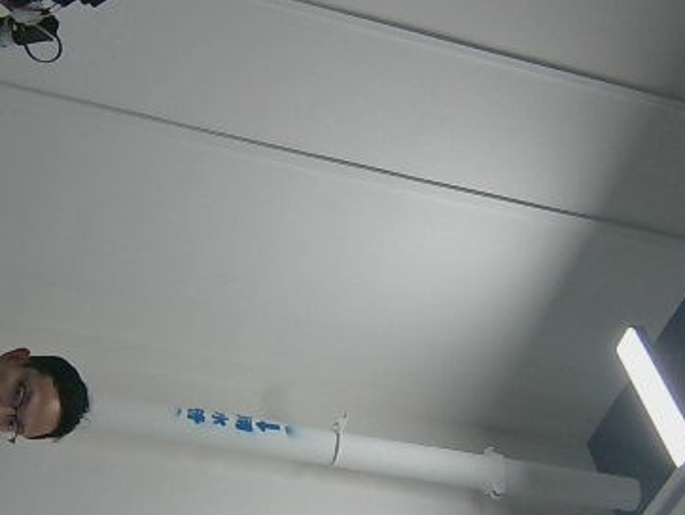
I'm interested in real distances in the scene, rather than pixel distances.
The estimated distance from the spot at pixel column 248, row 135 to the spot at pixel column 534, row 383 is 143 centimetres.
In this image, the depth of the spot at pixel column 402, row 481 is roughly 295 centimetres.
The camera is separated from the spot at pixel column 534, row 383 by 322 centimetres.
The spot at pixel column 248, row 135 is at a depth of 254 centimetres.
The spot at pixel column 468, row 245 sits 284 centimetres from the camera.
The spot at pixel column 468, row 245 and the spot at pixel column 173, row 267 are 94 centimetres apart.
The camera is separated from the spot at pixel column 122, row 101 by 244 centimetres.
